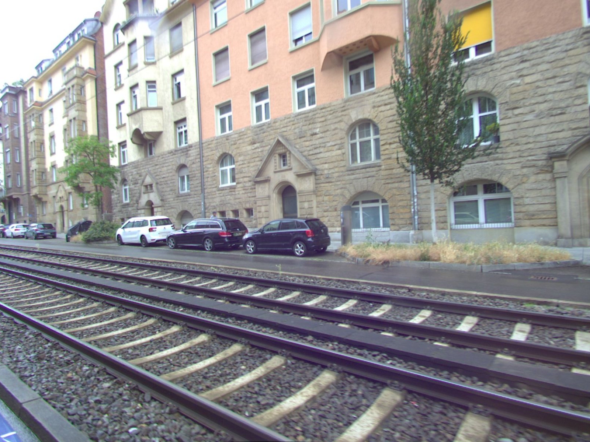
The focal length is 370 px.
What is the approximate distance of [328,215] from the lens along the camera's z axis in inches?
719

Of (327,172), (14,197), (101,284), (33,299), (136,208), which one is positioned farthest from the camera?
(14,197)

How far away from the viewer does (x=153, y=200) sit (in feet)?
89.9

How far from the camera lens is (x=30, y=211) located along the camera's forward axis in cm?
4589

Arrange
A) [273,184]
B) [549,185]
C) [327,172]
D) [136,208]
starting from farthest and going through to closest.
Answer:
[136,208], [273,184], [327,172], [549,185]

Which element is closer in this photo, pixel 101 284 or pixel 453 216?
pixel 101 284

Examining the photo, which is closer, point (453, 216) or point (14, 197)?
point (453, 216)

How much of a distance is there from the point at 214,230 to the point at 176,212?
35.4ft

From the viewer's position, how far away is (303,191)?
18927 mm

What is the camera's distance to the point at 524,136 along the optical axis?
528 inches

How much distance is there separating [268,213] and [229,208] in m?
3.45

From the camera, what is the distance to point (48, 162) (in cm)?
4100

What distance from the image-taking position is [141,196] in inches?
1121

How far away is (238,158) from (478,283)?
645 inches

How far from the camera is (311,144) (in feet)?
61.4

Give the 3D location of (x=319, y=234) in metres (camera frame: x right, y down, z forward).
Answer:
(0.91, 0.47, 13.77)

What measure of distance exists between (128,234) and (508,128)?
19.1 metres

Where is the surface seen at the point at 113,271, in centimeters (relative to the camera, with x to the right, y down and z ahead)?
(-599, 162, 1176)

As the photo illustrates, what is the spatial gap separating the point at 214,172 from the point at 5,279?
14140mm

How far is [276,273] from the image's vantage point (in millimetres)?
9265

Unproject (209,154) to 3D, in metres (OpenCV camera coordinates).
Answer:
(-5.55, -4.24, 23.57)

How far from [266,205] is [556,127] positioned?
510 inches

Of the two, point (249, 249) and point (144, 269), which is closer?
point (144, 269)
